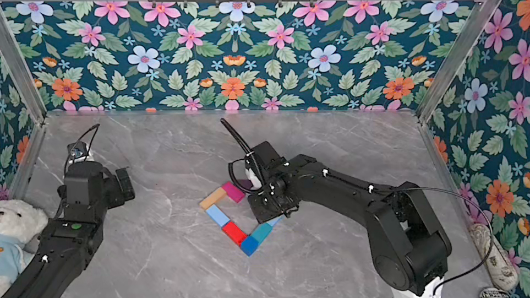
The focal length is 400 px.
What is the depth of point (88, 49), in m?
1.091
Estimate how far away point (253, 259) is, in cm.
93.6
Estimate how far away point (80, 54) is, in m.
1.108
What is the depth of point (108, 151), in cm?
114.1
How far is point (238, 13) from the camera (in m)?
1.012
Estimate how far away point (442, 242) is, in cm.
56.3
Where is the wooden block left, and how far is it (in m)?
(219, 194), 1.030 m
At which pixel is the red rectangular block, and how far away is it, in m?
(233, 231), 0.979 m
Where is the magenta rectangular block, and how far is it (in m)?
(231, 190), 1.029 m
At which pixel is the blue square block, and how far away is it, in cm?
(249, 244), 94.6 cm
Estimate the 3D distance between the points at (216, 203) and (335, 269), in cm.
31.8
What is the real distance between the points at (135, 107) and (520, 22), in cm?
99.7
